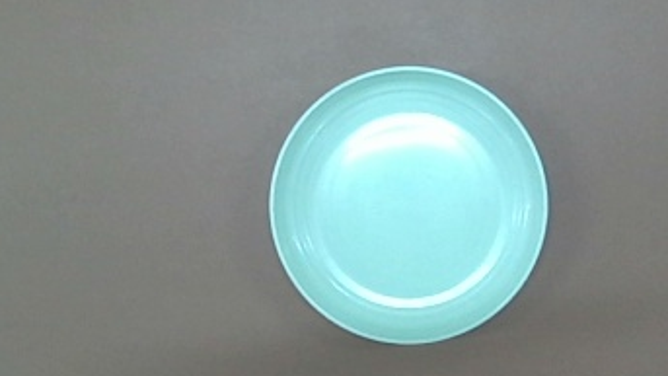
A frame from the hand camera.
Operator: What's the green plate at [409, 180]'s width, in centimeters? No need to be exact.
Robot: ~20cm
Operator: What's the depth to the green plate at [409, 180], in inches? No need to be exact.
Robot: ~22in
